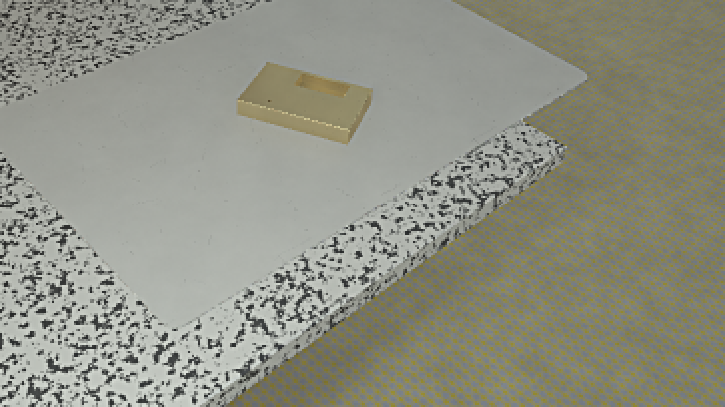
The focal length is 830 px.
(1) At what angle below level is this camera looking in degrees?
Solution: 43
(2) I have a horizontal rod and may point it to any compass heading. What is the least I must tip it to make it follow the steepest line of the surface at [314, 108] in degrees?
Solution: 1
